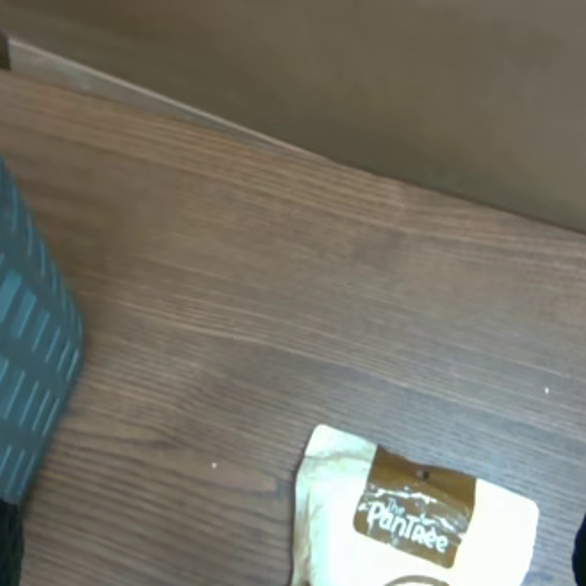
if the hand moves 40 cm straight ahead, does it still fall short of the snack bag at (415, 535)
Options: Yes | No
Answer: No
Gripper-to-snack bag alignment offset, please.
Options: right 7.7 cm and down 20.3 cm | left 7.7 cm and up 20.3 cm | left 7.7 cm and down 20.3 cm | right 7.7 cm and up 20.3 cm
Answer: right 7.7 cm and down 20.3 cm
